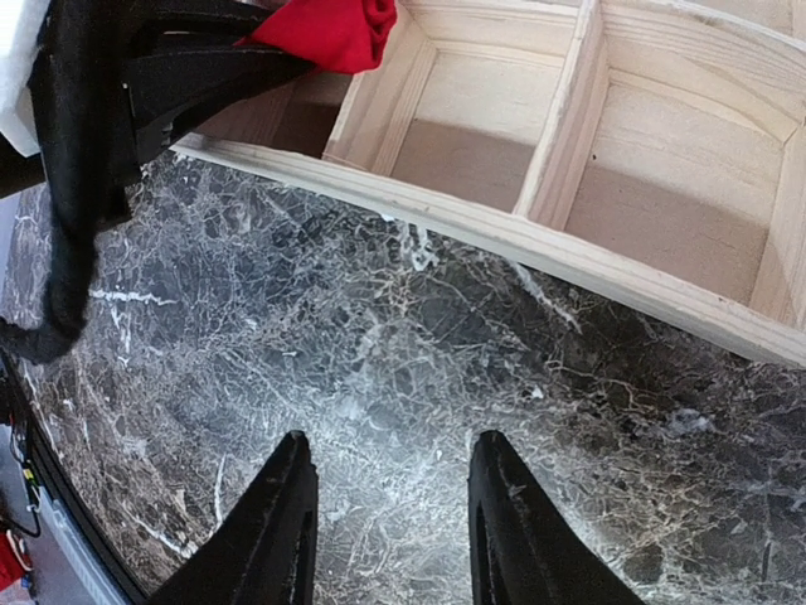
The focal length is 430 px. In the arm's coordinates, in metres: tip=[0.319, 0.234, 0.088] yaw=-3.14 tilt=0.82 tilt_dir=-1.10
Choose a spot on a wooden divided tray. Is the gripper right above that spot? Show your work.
Wooden divided tray: pixel (611, 144)
Where the gripper would land: (492, 406)
Gap right in the image ≈ 0.049 m
Gap up in the image ≈ 0.092 m
Image right, in the arm's axes = (cos(yaw), sin(yaw)) = (cos(-3.14), sin(-3.14)) = (-1.000, -0.002)
Image up, in the arm's axes = (-sin(yaw), cos(yaw)) = (0.002, -1.000)
Move = gap right × image right + gap up × image up = 0.049 × (-1.000, -0.002) + 0.092 × (0.002, -1.000) = (-0.049, -0.092) m
Goal = tip + move = (0.319, 0.234) + (-0.049, -0.092) = (0.270, 0.142) m
Distance to move = √((-0.049)² + (-0.092)²) = 0.104 m
Lined up (within 0.02 m)? 0.104 ≥ 0.02, so no
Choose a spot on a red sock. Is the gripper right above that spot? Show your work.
Red sock: pixel (340, 34)
Where the gripper would land: (492, 406)
Gap right in the image ≈ -0.029 m
Gap up in the image ≈ 0.122 m
Image right, in the arm's axes = (cos(yaw), sin(yaw)) = (cos(-3.14), sin(-3.14)) = (-1.000, -0.002)
Image up, in the arm's axes = (-sin(yaw), cos(yaw)) = (0.002, -1.000)
Move = gap right × image right + gap up × image up = -0.029 × (-1.000, -0.002) + 0.122 × (0.002, -1.000) = (0.029, -0.122) m
Goal = tip + move = (0.319, 0.234) + (0.029, -0.122) = (0.348, 0.112) m
Distance to move = √(0.029² + (-0.122)²) = 0.125 m
Lined up (within 0.02 m)? 0.125 ≥ 0.02, so no
